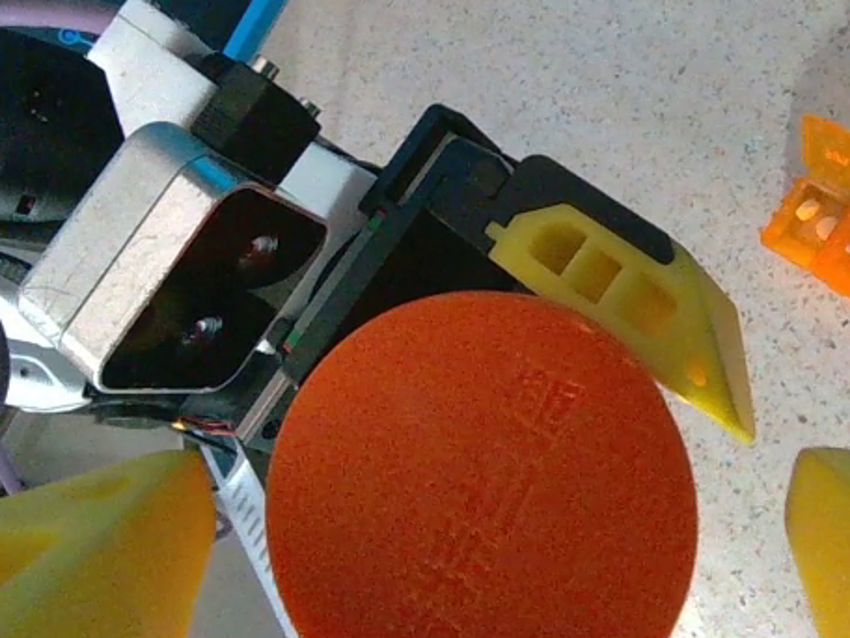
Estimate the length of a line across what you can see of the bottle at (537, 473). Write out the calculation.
Actual size ≈ 4.9 cm
Opposite edges: (271, 473), (690, 473)
Apparent size = 690 - 271 = 419 px
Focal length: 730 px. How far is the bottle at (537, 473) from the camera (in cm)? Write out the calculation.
Distance = focal length × actual size / apparent size = 730 × 4.9 / 419 = 8.5 cm
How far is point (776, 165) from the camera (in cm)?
37.0
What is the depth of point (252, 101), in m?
0.129
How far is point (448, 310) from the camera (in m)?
0.087
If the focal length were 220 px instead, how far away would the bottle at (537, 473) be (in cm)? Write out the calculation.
Distance = focal length × actual size / apparent size = 220 × 4.9 / 419 = 2.6 cm
